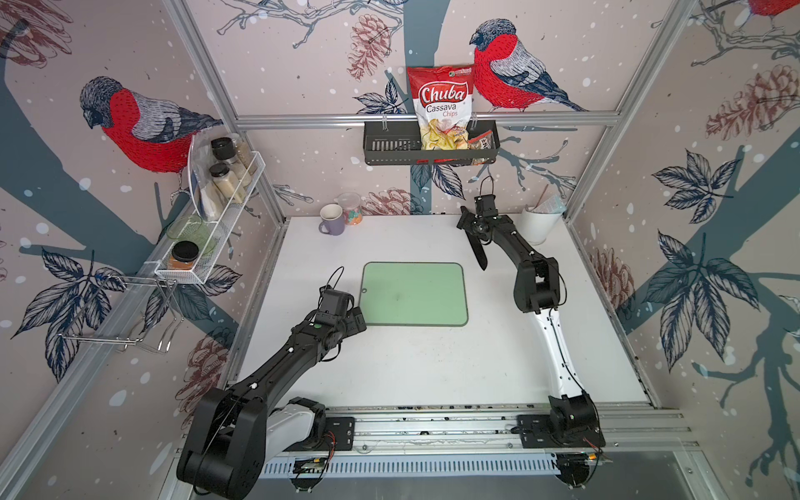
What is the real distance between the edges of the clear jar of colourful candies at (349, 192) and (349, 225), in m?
0.130
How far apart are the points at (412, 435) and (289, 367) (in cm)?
41.7
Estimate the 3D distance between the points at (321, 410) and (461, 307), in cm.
48.9
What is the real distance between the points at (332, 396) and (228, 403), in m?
0.420
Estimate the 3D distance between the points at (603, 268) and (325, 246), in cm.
100.3
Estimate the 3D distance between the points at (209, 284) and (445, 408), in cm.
73.9
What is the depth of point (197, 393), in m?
0.799
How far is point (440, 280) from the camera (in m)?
1.025
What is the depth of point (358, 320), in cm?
82.0
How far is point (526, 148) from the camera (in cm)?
107.2
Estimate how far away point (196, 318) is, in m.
0.806
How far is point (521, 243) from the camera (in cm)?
79.6
